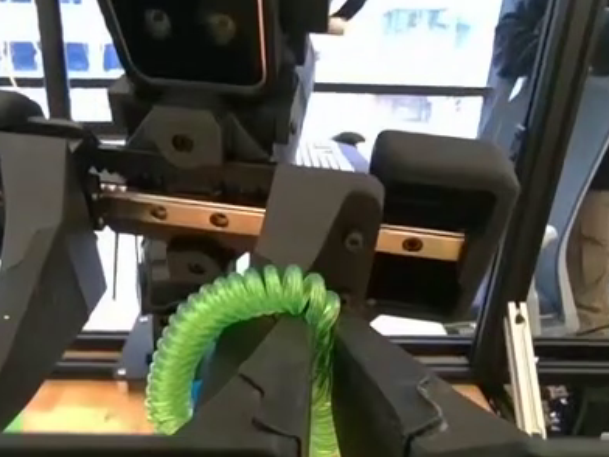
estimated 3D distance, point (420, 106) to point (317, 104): 0.66 metres
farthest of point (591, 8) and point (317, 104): point (317, 104)
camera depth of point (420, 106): 3.30 metres
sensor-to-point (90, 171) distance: 0.16 metres
